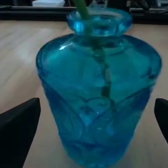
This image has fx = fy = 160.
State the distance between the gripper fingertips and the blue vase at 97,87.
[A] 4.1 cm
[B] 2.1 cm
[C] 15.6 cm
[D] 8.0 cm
[A] 4.1 cm

